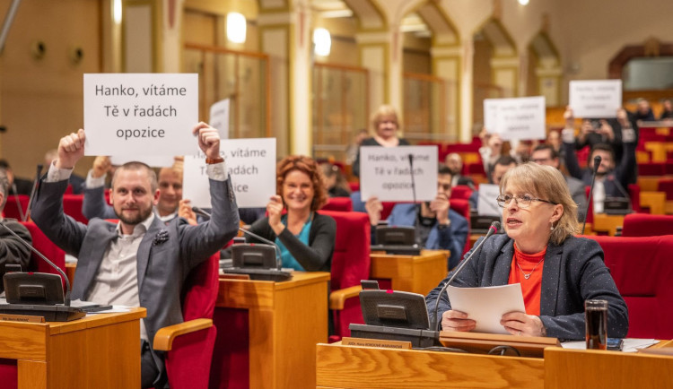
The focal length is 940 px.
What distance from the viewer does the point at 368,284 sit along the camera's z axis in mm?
2689

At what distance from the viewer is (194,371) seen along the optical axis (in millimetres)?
3691

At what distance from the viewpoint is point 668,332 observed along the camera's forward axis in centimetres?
330

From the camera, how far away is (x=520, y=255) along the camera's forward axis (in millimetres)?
2988

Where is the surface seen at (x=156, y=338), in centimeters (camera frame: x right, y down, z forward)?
(-67, 54, 348)

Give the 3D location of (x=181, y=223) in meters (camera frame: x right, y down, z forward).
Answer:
(-0.65, 0.12, 3.92)

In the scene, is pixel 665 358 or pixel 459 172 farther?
pixel 459 172

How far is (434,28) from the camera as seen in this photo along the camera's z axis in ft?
59.6

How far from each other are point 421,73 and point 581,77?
168 inches

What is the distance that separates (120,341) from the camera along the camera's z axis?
3.24 metres

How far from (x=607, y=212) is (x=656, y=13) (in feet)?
58.3

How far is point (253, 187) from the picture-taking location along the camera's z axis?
472 centimetres

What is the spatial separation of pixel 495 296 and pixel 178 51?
888 centimetres

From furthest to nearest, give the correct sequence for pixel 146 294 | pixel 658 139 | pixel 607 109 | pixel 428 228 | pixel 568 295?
pixel 658 139 > pixel 607 109 > pixel 428 228 > pixel 146 294 > pixel 568 295

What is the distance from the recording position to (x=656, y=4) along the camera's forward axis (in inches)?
907

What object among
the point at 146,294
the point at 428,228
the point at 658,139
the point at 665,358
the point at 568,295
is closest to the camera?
the point at 665,358

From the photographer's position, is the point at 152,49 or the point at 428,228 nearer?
the point at 428,228

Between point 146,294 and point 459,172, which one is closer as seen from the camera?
point 146,294

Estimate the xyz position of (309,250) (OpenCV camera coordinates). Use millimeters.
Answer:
(-129, 264, 4410)

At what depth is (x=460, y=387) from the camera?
7.59 feet

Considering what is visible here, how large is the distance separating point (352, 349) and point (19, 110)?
10265 mm

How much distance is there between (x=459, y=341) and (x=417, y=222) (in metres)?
3.54

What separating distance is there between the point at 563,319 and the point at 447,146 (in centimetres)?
1425
